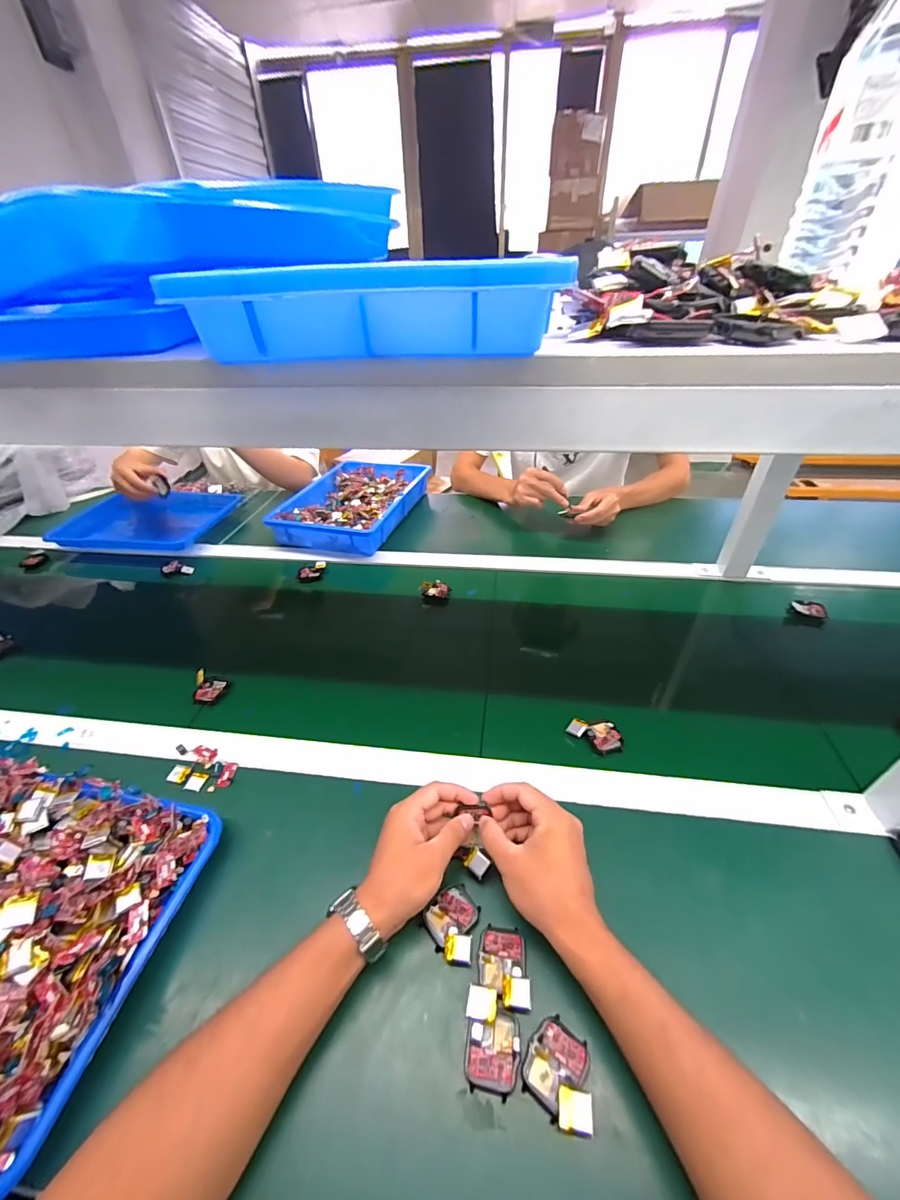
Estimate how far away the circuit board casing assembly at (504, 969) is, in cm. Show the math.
Edge pixels: (504, 928), (508, 1010)
True size ≈ 6.8 cm
Size in the image = √((508 - 504)² + (1010 - 928)²) = 82 px
Focal length ≈ 430 px
Distance = focal length × true size / size in the image = 430 × 6.8 / 82 = 35.7 cm
